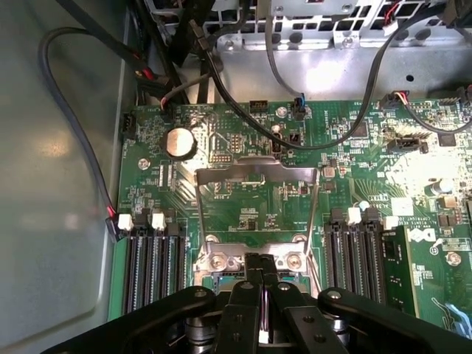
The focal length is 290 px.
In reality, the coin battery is 2.1 cm wide.
